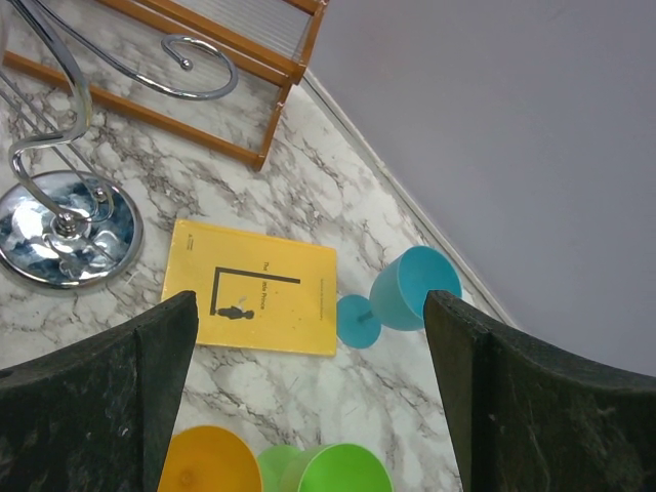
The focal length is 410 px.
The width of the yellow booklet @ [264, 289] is 14.4 centimeters.
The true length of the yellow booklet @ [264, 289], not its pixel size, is 21.4 centimeters.
